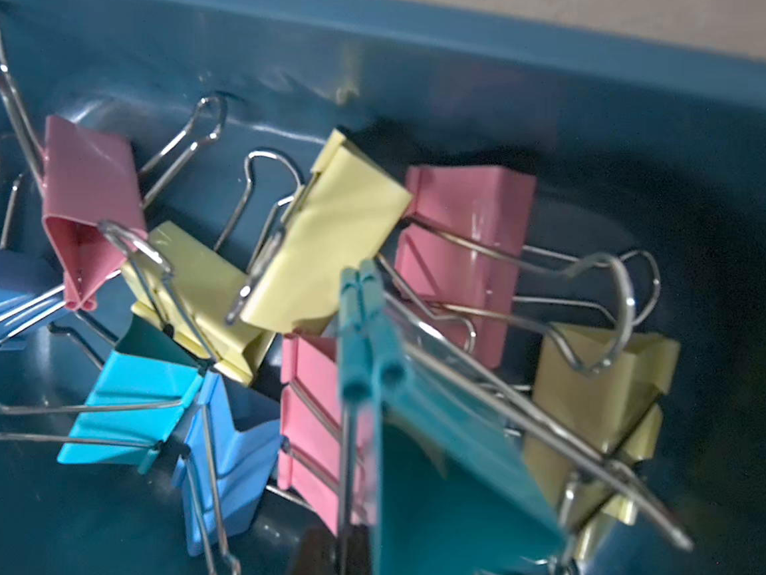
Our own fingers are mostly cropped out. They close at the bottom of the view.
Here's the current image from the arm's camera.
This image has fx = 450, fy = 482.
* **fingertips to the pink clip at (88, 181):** 11.7 cm
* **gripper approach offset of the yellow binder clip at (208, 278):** 6.9 cm
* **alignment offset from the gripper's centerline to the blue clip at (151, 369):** Left 6.4 cm, up 0.1 cm
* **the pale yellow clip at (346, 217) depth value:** 11.7 cm
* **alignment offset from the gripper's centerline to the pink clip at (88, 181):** Left 7.4 cm, up 5.8 cm
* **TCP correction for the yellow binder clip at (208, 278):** Left 4.2 cm, up 2.9 cm
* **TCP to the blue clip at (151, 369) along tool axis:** 6.3 cm
